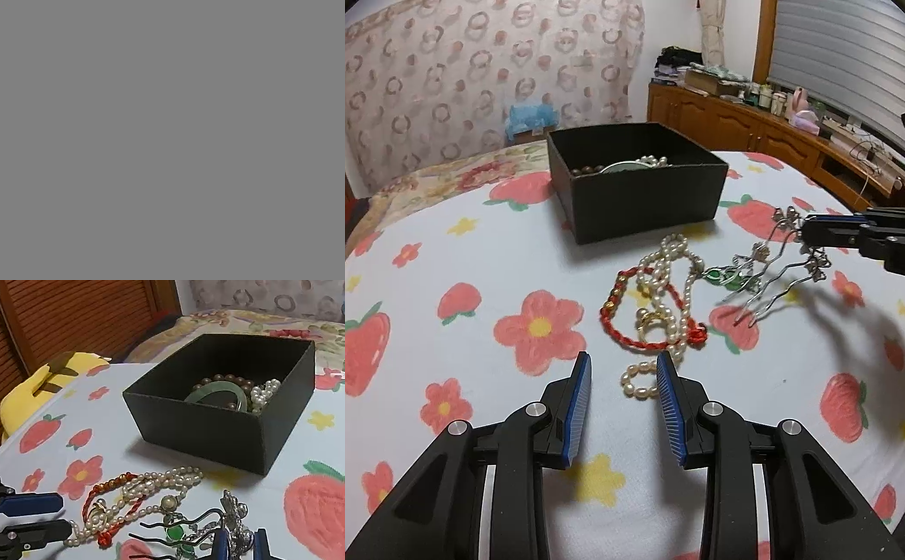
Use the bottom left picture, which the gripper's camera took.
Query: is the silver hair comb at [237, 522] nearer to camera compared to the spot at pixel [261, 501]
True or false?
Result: true
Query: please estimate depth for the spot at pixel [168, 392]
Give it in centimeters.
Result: approximately 28.5 centimeters
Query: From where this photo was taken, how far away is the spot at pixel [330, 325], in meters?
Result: approximately 1.089 meters
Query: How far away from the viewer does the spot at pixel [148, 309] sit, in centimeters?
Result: approximately 134.8 centimeters
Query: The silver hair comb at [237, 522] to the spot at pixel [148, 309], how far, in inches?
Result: approximately 54.2 inches
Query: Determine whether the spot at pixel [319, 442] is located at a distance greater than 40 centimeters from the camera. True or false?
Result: false
